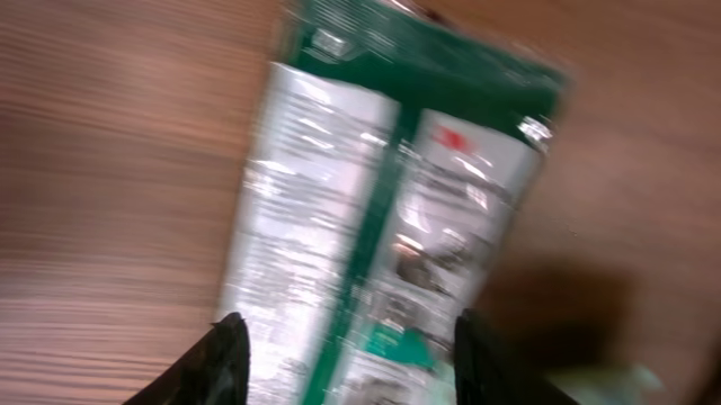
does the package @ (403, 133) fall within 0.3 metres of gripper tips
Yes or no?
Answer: Yes.
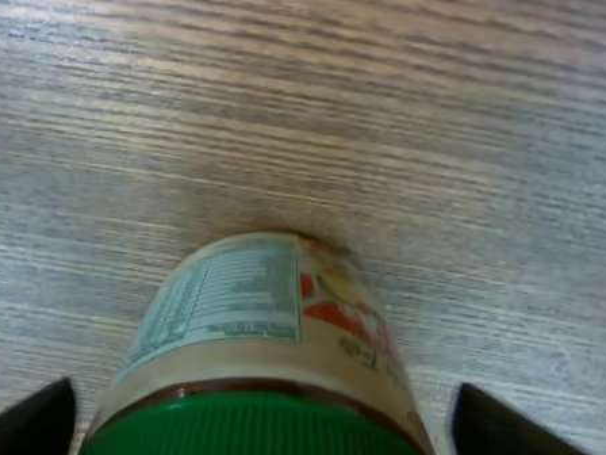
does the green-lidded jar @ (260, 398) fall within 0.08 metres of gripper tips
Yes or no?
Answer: Yes.
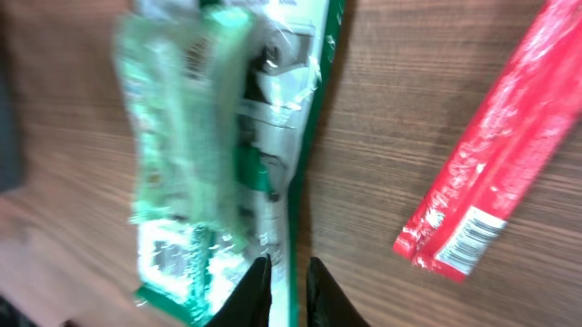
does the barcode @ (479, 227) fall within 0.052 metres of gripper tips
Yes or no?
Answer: No.
